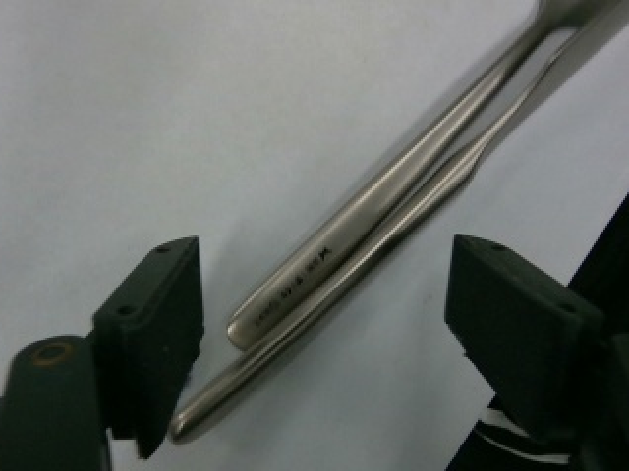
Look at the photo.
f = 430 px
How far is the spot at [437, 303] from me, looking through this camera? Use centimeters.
around 13.1 centimeters
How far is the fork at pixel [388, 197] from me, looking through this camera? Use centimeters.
around 12.7 centimeters
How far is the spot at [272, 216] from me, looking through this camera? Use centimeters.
around 12.3 centimeters
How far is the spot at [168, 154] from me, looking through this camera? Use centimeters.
around 11.8 centimeters
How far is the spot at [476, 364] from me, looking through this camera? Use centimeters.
around 9.2 centimeters
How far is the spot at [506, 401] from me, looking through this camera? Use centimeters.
around 8.2 centimeters
